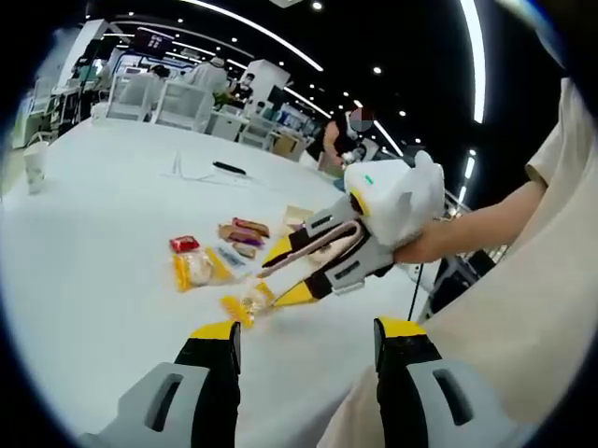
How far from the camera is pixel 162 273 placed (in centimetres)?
20.4

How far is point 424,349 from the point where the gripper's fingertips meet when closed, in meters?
0.083

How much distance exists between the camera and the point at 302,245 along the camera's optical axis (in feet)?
0.719

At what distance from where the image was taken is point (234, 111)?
10.265 ft

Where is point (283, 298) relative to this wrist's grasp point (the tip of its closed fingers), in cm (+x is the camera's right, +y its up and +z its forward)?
(-1.9, -2.3, 7.8)

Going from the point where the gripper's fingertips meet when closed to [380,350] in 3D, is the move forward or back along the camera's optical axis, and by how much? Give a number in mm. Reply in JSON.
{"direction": "back", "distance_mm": 44}

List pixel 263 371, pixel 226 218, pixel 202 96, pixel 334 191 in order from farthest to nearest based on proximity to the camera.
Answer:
pixel 202 96
pixel 334 191
pixel 226 218
pixel 263 371

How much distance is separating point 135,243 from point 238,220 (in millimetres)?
210

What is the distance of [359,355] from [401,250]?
0.616 ft

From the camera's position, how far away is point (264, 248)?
0.370m

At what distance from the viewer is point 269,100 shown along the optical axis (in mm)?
3262

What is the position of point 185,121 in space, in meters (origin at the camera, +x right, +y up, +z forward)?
(-1.067, 0.970, 1.365)

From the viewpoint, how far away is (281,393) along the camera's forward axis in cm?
15.9

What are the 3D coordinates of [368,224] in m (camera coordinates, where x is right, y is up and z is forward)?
(0.057, 0.004, 0.169)

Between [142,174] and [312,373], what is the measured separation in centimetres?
51.1

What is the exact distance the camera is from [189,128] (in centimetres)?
141.3

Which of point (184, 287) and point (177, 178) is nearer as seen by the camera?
point (184, 287)

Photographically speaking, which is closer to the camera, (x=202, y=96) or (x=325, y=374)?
(x=325, y=374)

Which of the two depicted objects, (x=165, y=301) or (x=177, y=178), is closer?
(x=165, y=301)

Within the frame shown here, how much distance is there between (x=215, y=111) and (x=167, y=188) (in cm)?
261.3

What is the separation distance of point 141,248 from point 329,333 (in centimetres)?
30.2

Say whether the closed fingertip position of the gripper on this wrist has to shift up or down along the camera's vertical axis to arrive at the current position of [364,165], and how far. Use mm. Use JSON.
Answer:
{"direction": "up", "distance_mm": 101}

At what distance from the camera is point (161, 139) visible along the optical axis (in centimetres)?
54.6

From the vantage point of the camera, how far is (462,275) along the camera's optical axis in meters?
2.147

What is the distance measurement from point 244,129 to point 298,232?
2955 millimetres

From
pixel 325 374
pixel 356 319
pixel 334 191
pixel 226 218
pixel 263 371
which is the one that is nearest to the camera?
pixel 263 371

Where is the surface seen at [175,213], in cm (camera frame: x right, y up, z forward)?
(-23.5, 2.9, 30.8)
